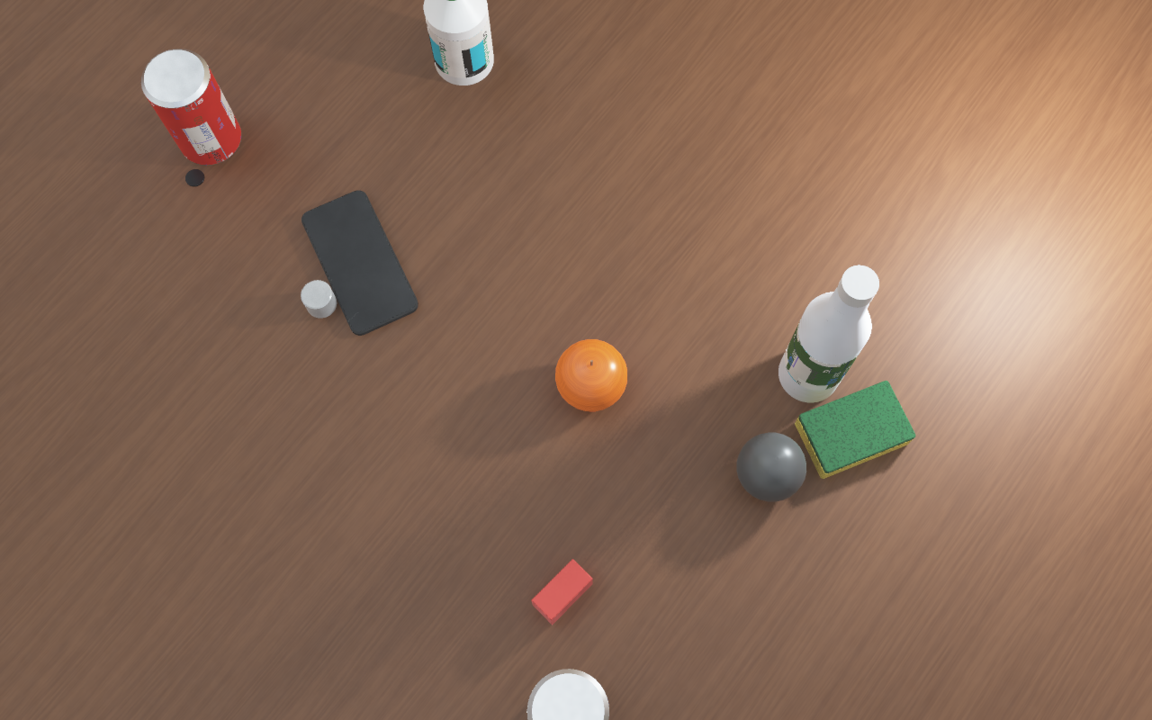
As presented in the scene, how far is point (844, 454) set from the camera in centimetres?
112.0

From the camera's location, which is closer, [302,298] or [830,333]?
[830,333]

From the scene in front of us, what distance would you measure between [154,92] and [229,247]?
16.9 centimetres

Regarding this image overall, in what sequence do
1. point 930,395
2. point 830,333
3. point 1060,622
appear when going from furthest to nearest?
point 930,395 → point 1060,622 → point 830,333

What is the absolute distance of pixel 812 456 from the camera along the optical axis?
1139 millimetres

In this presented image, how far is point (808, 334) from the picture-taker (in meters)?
1.037

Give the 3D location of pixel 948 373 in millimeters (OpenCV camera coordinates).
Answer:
(366, 13, 1175)

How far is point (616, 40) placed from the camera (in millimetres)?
1301

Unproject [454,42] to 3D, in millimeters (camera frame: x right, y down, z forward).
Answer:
(-123, -321, 1208)

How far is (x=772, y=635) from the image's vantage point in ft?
3.585

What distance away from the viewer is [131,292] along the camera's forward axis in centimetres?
120.7

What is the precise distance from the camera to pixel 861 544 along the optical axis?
1120 millimetres

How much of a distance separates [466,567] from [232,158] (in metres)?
0.501

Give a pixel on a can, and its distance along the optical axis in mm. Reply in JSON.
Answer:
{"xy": [192, 106], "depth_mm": 1148}

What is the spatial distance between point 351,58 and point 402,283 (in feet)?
0.907

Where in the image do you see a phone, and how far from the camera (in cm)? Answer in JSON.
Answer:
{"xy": [359, 263], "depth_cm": 120.7}

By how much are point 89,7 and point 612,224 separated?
2.075 ft

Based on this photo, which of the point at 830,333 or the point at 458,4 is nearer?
the point at 830,333

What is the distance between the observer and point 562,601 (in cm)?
106.9
